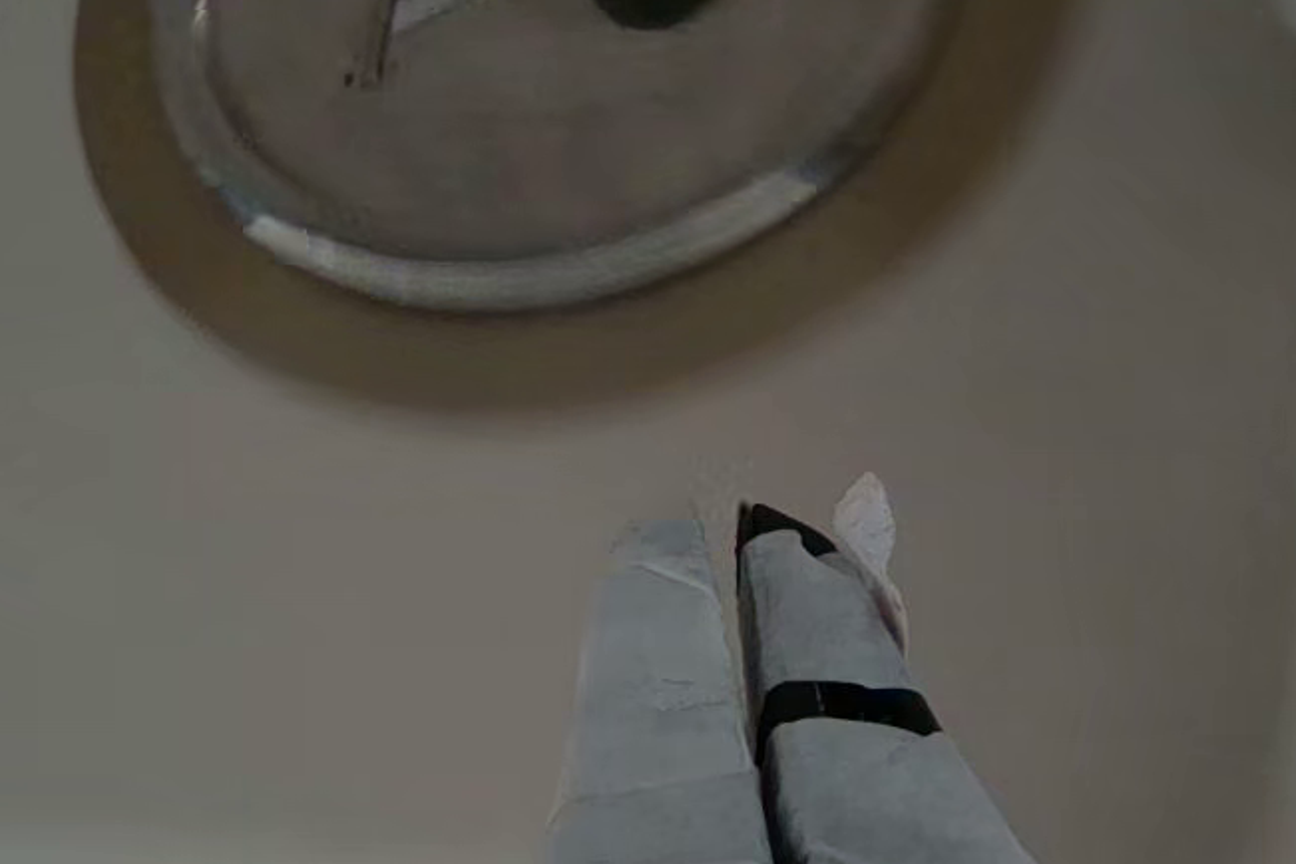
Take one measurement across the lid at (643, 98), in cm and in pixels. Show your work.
True span ≈ 23.3 cm
Edges: (164, 98), (904, 98)
Apparent span = 904 - 164 = 740 px
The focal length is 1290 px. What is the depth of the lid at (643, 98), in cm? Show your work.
Depth = focal length * true span / apparent span = 1290 * 23.3 / 740 = 40.6 cm
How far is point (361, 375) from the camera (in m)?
0.38
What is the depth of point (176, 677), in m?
0.36
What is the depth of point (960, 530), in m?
0.32
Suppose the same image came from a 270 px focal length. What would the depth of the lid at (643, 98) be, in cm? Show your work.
Depth = focal length * true span / apparent span = 270 * 23.3 / 740 = 8.5 cm
